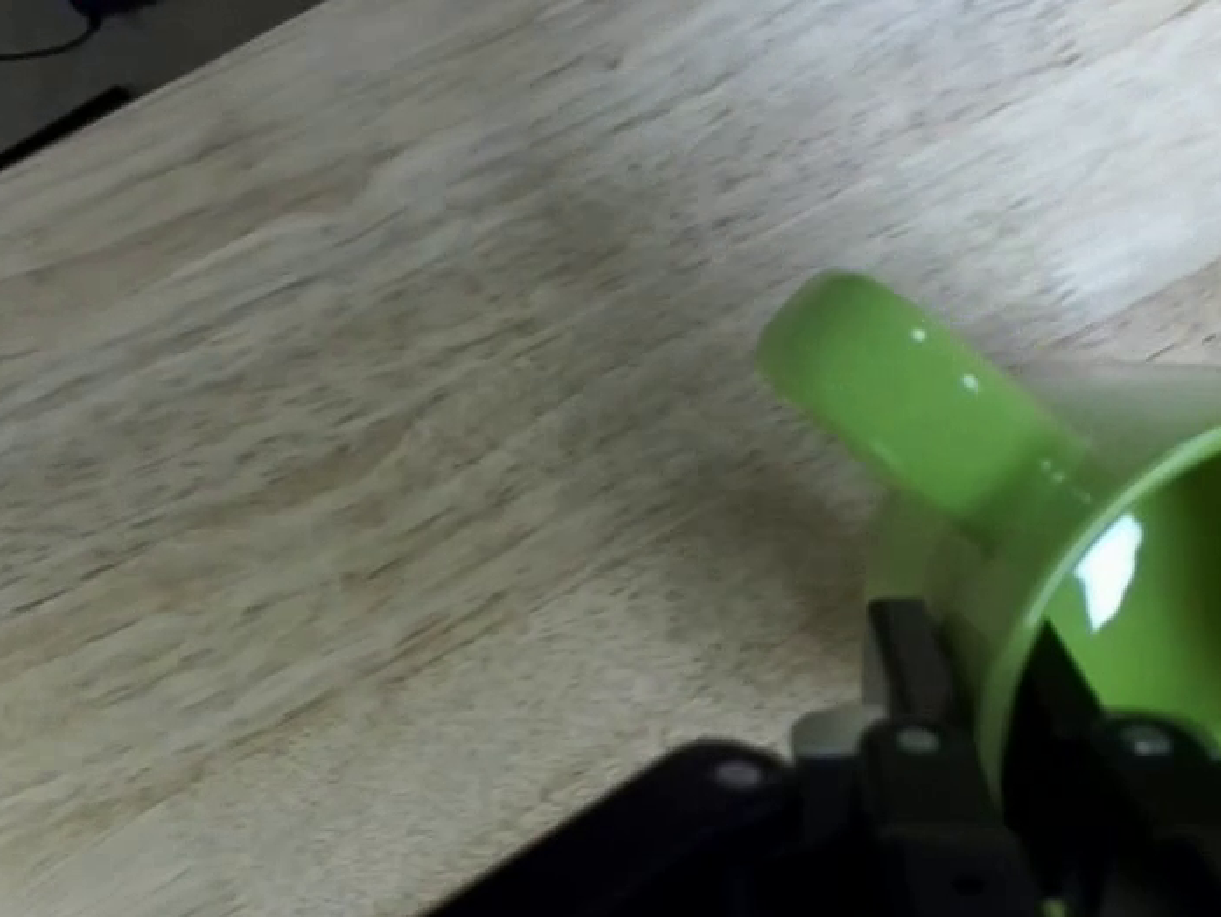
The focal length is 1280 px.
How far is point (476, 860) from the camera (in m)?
0.292
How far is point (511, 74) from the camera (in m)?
0.281
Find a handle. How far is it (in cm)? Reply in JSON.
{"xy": [886, 368], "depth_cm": 17.4}
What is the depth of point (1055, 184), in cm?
28.1
